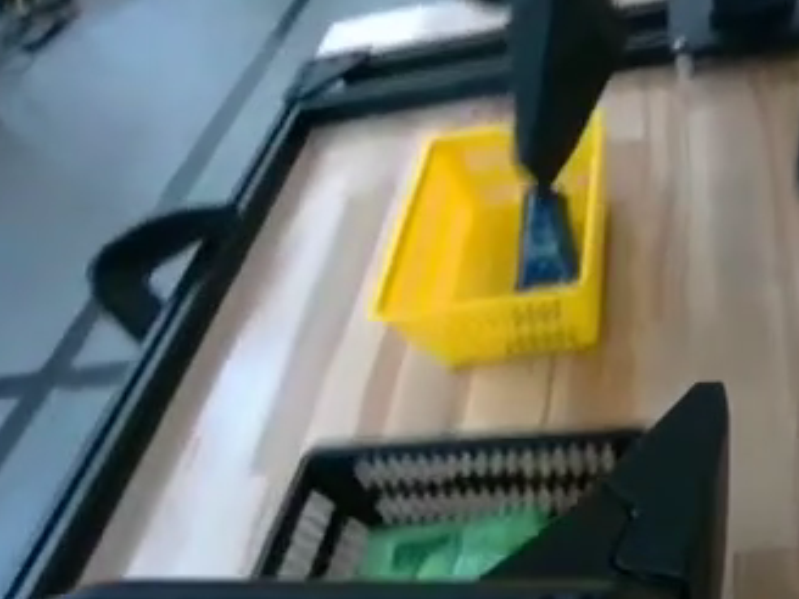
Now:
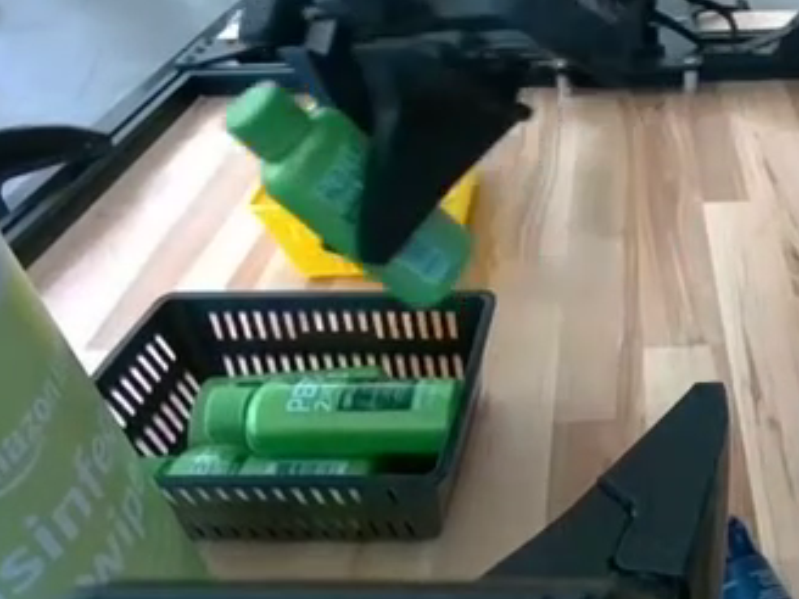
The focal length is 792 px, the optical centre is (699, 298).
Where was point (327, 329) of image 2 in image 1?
[474, 472]
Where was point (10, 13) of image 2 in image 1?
out of view
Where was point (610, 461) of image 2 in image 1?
out of view
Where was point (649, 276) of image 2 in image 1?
out of view
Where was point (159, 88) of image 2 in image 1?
[272, 132]
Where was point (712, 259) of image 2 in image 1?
out of view
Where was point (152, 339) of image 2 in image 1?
[306, 503]
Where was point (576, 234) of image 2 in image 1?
[723, 278]
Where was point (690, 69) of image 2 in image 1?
out of view
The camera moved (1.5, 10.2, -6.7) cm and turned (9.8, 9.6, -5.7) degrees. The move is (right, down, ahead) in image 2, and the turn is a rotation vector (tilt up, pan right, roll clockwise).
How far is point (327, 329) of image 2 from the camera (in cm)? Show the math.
In image 1: (474, 472)
Lens distortion: small
Corrected for the turn = (474, 472) rotated by (-9.8, -9.6, 5.7) degrees = (279, 605)
Disparity in y = 605 − 329 = 276 px
Pixels from centre = 605 − 298 = 307 px
Depth = (focal length × move down − pixels from centre × move ahead) ÷ disparity = (792 × 10.2 − 307 × (-6.7)) ÷ 276 = (8078.4 − (-2056.9)) ÷ 276 = 10135.3 ÷ 276 = 36.7 cm
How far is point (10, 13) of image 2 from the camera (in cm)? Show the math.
In image 1: out of view, so can't triangulate
Depth ≈ 314.1 cm
